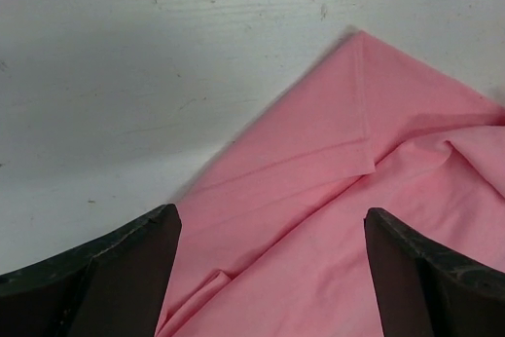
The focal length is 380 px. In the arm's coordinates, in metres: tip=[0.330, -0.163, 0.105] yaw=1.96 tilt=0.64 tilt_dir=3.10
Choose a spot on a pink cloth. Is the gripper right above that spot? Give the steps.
Pink cloth: at (270, 290)
Spot straight below the gripper: (233, 159)
Error right in the image: about 0.020 m
Error up in the image: about -0.093 m
Image right, in the arm's axes = (cos(yaw), sin(yaw)) = (cos(1.96), sin(1.96)) = (-0.379, 0.925)
Image up, in the arm's axes = (-sin(yaw), cos(yaw)) = (-0.925, -0.379)
Move = error right * image right + error up * image up = 0.020 * (-0.379, 0.925) + (-0.093) * (-0.925, -0.379) = (0.078, 0.054) m
Target = tip + move = (0.330, -0.163) + (0.078, 0.054) = (0.408, -0.109) m
Length of the move = sqrt(0.078^2 + 0.054^2) = 0.095 m
Lined up (within 0.02 m)? 0.095 >= 0.02, so no
